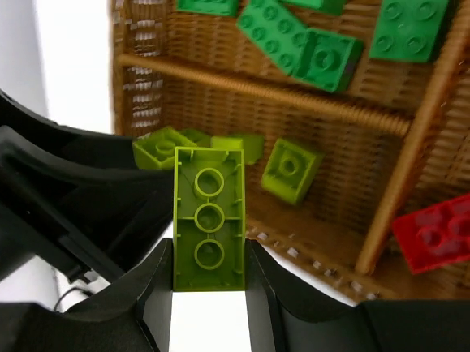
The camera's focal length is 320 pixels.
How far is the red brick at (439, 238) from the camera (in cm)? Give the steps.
True size ≈ 3.2 cm
Edge pixels: (429, 207), (448, 264)
Size in pixels = √((448 - 429)² + (264 - 207)²) = 60 px
Depth = focal length × true size / size in pixels = 320 × 3.2 / 60 = 17.1 cm
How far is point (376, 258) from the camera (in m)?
0.185
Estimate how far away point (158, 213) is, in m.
0.199
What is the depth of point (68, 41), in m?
0.466
